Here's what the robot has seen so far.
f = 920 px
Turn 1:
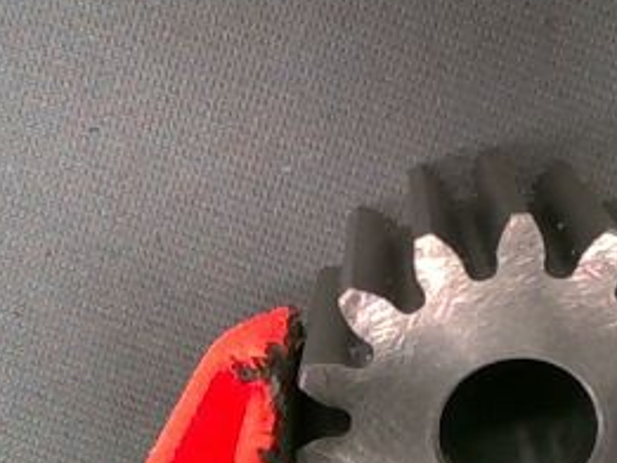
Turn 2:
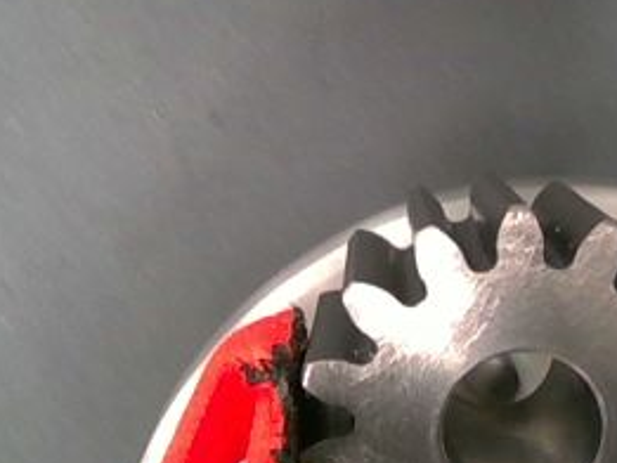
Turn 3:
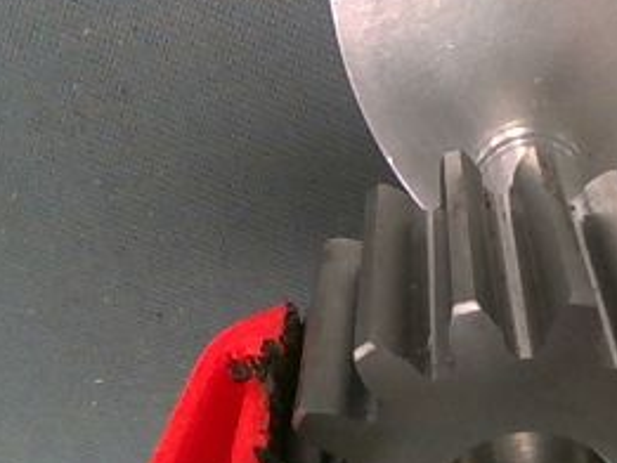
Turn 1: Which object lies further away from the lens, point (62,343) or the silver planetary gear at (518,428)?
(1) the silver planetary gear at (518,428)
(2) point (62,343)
2

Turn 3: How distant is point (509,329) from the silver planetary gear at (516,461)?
18 millimeters.

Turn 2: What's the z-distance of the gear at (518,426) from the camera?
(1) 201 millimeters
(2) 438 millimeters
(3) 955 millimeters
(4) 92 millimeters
4

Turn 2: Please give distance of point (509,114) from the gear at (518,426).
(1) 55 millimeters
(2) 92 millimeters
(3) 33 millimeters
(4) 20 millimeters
1

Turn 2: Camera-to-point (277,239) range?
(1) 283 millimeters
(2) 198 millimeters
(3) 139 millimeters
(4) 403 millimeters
3

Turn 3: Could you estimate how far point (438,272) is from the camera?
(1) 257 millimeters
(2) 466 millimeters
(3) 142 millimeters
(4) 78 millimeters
4

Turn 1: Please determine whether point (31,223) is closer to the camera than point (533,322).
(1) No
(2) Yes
1

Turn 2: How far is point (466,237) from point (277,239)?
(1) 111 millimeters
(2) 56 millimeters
2

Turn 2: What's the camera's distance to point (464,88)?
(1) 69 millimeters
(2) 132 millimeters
2

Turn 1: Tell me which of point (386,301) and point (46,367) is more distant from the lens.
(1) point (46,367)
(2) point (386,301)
1

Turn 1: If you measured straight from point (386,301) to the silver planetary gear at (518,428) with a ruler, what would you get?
20 millimeters.

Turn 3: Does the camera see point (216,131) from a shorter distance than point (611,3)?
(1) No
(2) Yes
1

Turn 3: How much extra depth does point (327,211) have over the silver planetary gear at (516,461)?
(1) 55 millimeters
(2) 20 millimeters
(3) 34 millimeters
1

